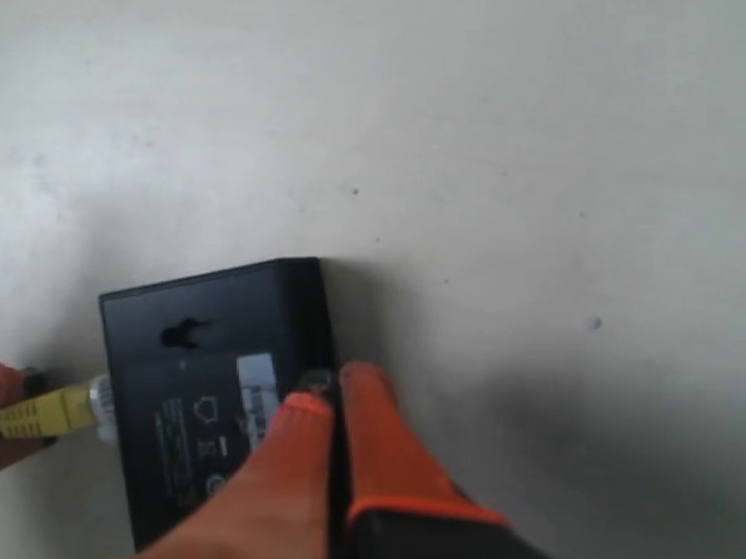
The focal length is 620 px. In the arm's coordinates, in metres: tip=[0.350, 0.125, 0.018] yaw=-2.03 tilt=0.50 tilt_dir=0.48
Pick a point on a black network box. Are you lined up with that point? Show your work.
Black network box: at (208, 350)
Where the gripper would land: (395, 370)
Offset right in the image ≈ -0.035 m
Offset up in the image ≈ 0.006 m
Image right, in the arm's axes = (cos(yaw), sin(yaw)) = (cos(-2.03), sin(-2.03)) = (-0.443, -0.896)
Image up, in the arm's axes = (-sin(yaw), cos(yaw)) = (0.896, -0.443)
Move = offset right · image right + offset up · image up = -0.035 · (-0.443, -0.896) + 0.006 · (0.896, -0.443) = (0.021, 0.029) m
Target = tip + move = (0.350, 0.125) + (0.021, 0.029) = (0.371, 0.154) m
Distance to move = √(0.021² + 0.029²) = 0.036 m
Lined up (within 0.02 m)? 0.036 ≥ 0.02, so no
